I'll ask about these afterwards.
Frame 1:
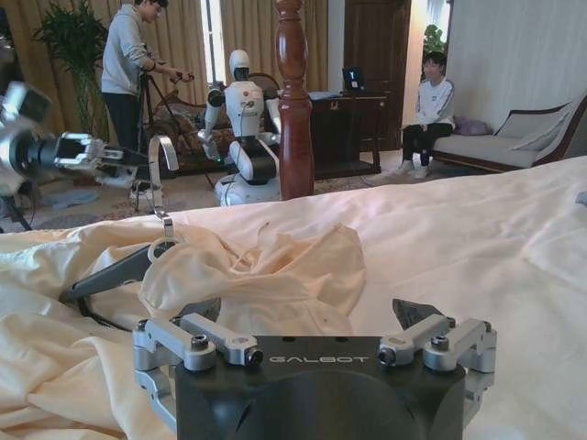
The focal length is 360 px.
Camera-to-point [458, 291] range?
0.45 m.
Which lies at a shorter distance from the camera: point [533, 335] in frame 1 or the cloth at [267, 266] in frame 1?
Point [533, 335] in frame 1.
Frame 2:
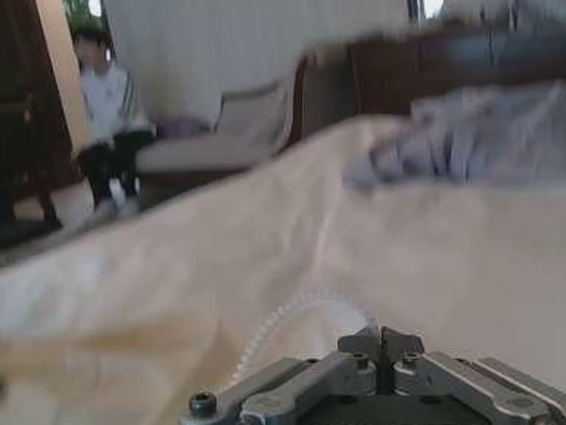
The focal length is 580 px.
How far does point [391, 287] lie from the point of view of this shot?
0.55 m.
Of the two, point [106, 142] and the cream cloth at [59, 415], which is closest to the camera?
The cream cloth at [59, 415].
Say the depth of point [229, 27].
3.97 m.
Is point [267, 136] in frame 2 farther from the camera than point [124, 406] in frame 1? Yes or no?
Yes.
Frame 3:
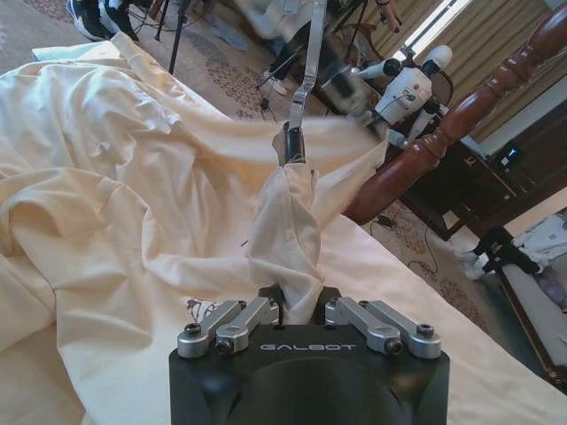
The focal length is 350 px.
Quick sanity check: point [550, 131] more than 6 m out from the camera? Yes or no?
No.
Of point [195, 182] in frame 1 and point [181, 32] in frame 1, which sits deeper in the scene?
Point [181, 32] in frame 1.
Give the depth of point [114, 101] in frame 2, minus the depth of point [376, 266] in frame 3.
3.04 m.
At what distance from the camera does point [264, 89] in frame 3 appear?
3.00 m.
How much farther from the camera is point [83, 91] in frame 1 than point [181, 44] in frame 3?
1.64 m.
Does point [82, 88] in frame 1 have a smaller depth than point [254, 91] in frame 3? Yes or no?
No.
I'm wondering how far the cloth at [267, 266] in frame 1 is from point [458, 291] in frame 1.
0.25 m.
